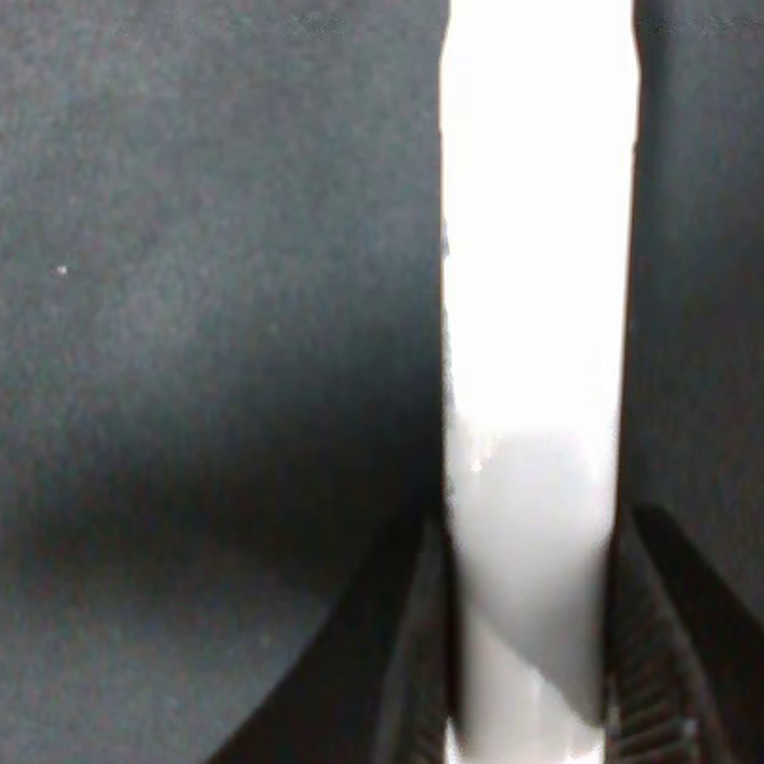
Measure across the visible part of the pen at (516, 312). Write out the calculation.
Real span ≈ 1.7 cm
Opposite edges: (441, 312), (625, 312)
Apparent span = 625 - 441 = 184 px
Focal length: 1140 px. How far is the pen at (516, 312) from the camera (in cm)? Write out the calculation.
Distance = focal length * real span / apparent span = 1140 * 1.7 / 184 = 10.5 cm
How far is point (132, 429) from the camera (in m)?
0.113
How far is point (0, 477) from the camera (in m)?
0.114
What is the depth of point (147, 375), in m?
0.111
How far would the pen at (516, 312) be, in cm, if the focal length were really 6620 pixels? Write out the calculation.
Distance = focal length * real span / apparent span = 6620 * 1.7 / 184 = 61.2 cm
